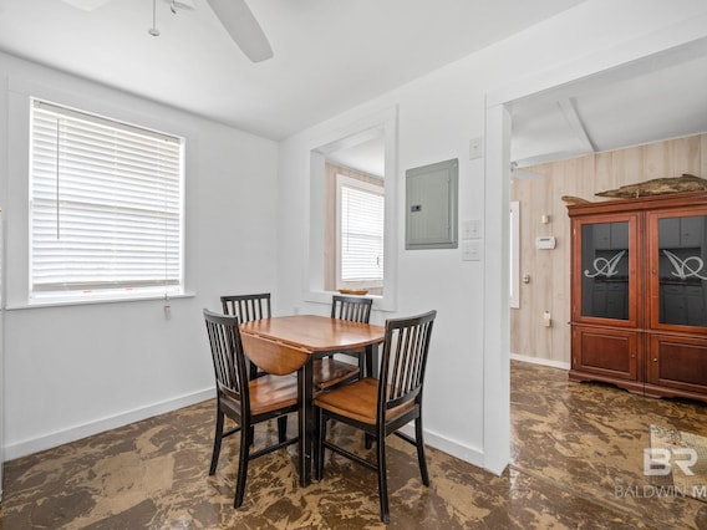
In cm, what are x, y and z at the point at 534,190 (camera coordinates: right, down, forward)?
(218, -89, 414)

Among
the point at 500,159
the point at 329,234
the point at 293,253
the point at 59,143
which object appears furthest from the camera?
the point at 329,234

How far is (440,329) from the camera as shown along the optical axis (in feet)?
7.42

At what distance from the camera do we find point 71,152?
2.51m

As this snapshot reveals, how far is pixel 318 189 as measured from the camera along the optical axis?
3.37 m

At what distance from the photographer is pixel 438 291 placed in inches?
89.4

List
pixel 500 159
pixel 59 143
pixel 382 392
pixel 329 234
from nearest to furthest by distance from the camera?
pixel 382 392
pixel 500 159
pixel 59 143
pixel 329 234

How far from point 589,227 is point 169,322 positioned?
3.97 m

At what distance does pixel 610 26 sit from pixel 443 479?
7.89 ft

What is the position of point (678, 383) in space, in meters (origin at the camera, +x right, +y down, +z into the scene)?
(2.82, 1.03, 2.92)

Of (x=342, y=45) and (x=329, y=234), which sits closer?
(x=342, y=45)

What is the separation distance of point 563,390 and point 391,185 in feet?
8.35

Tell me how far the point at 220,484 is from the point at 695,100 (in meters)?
4.11

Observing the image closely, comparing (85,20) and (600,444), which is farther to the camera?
(600,444)

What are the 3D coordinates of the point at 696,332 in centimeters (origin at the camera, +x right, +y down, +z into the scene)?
(290, 57, 285)

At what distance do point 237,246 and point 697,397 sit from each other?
4202mm

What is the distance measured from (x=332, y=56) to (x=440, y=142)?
842 mm

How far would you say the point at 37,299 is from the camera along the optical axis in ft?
7.84

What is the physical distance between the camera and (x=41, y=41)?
209 centimetres

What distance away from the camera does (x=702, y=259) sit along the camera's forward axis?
9.35 ft

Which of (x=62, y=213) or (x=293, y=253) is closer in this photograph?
(x=62, y=213)

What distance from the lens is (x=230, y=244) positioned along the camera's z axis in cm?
332

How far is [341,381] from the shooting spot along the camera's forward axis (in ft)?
7.00
